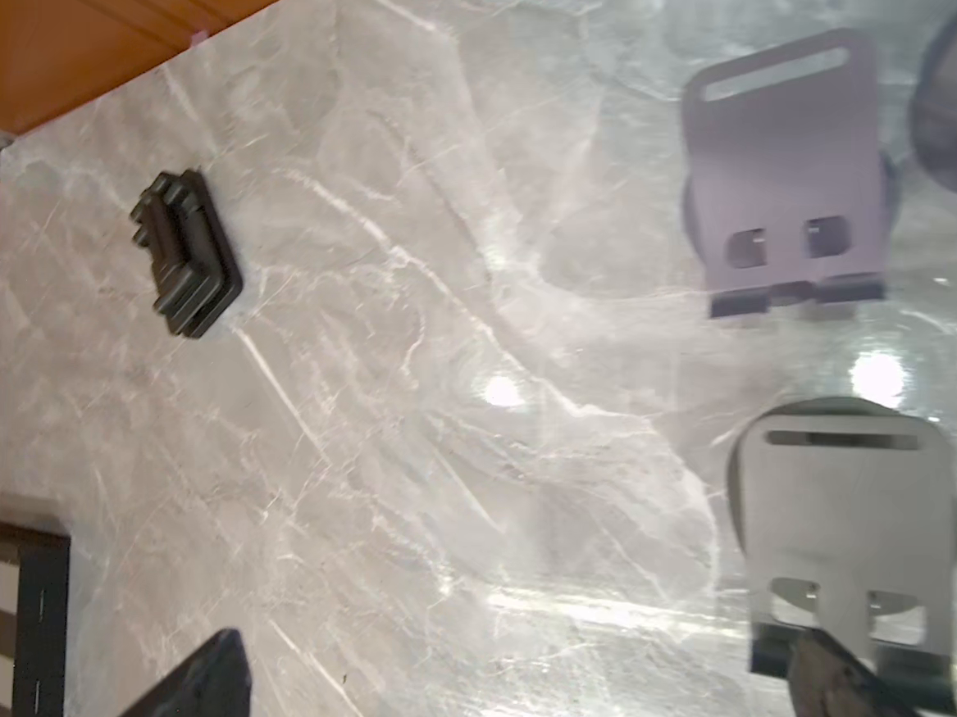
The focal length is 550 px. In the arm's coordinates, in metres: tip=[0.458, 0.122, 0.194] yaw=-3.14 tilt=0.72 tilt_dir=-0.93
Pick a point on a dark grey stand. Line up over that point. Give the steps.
Dark grey stand: at (849, 510)
Spot straight below the gripper: (702, 497)
Error right in the picture ≈ 0.056 m
Error up in the picture ≈ 0.009 m, after correcting for the viewing angle (in raw pixels, the point is below the landing spot)
Picture right, in the arm's axes = (cos(yaw), sin(yaw)) = (cos(-3.14), sin(-3.14)) = (-1.000, -0.002)
Picture up, in the arm's axes = (-sin(yaw), cos(yaw)) = (0.002, -1.000)
Move = error right * picture right + error up * picture up = 0.056 * (-1.000, -0.002) + 0.009 * (0.002, -1.000) = (-0.056, -0.009) m
Target = tip + move = (0.458, 0.122) + (-0.056, -0.009) = (0.402, 0.113) m
Distance to move = sqrt((-0.056)^2 + (-0.009)^2) = 0.057 m
Lined up already (within 0.02 m)? 0.057 >= 0.02, so no
